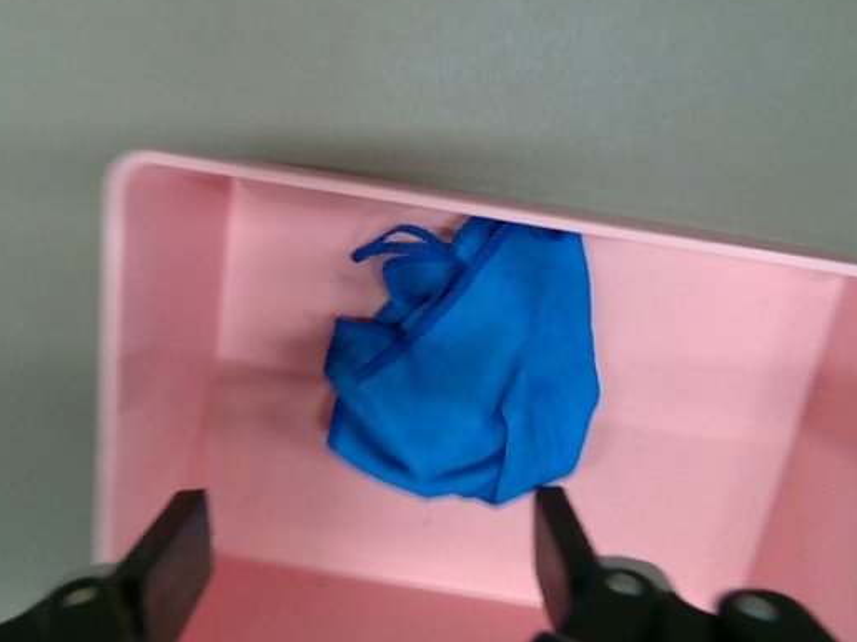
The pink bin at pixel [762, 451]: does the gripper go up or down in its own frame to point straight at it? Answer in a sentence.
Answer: It's down in the gripper's frame.
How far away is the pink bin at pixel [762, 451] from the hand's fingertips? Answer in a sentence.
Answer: It's 26.0 cm.
